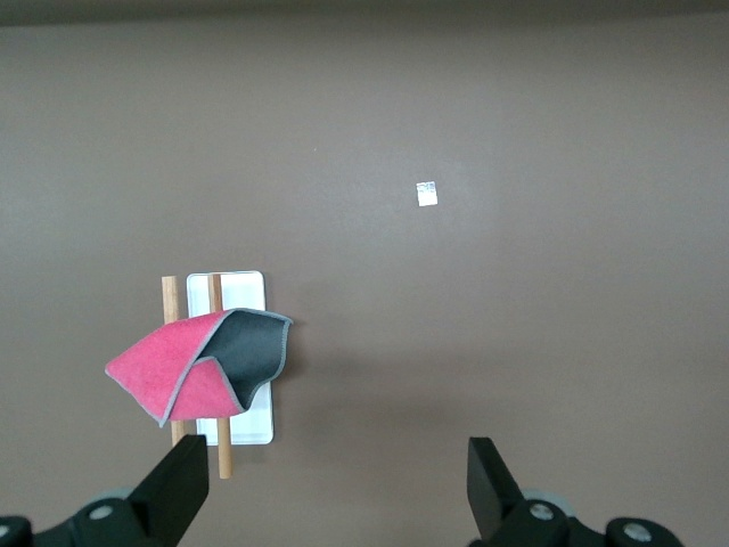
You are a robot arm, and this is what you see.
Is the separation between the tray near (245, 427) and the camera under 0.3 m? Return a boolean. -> False
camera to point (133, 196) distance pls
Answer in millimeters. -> 608 mm
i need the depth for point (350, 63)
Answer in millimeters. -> 586 mm
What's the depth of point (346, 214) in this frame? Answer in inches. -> 23.5 in
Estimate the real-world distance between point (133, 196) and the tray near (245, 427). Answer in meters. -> 0.356 m
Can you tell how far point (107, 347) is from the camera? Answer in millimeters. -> 620 mm
